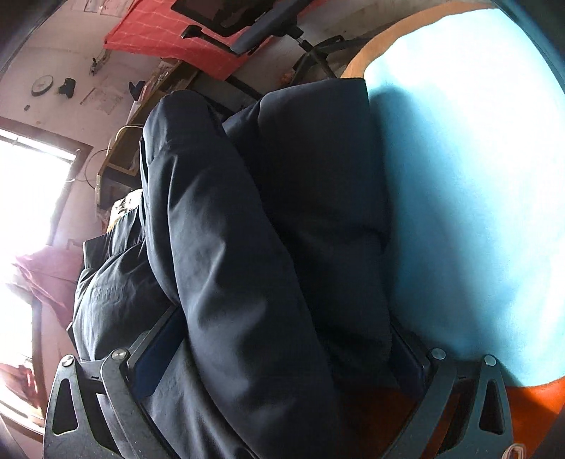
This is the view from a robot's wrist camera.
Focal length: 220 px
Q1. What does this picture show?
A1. A robot gripper is at a bunched-up dark garment beside a light blue padded or cloth item, with an office chair and a bright window in the background.

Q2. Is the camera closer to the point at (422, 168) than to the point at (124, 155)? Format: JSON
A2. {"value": true}

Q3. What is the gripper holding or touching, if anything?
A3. Dark fabric

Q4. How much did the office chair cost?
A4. The photo can't tell us what the chair cost.

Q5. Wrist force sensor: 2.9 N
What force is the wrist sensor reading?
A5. The wrist force sensor reads 2.9 N.

